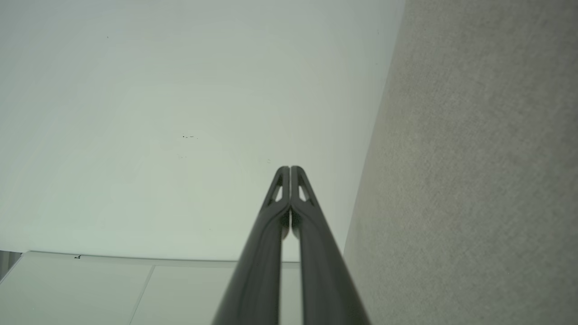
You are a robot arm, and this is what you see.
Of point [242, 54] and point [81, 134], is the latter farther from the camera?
yes
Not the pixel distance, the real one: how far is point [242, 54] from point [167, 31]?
7.5 inches
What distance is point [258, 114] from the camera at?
25.0 inches
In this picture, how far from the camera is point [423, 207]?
8.9 inches
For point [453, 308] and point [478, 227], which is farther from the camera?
point [453, 308]
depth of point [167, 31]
20.6 inches
